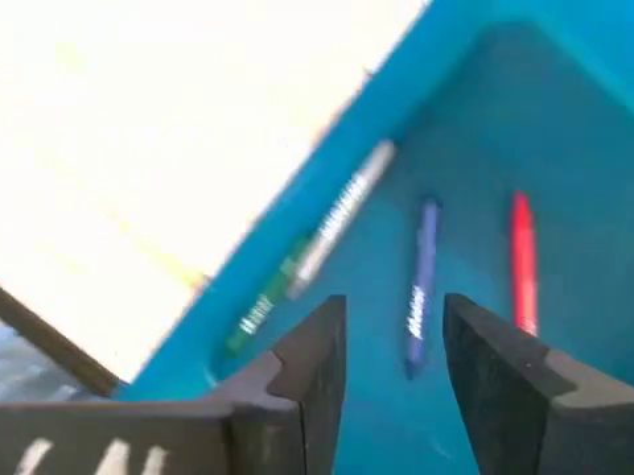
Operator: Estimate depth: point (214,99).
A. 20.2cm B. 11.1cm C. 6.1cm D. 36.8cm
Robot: A
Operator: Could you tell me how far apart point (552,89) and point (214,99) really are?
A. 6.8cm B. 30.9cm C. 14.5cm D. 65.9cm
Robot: C
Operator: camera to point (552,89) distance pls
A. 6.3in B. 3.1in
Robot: A
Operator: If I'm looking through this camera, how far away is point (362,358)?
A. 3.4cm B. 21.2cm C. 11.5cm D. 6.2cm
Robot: B
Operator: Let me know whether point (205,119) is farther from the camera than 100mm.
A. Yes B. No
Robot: A
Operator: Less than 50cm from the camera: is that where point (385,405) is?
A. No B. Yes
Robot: B
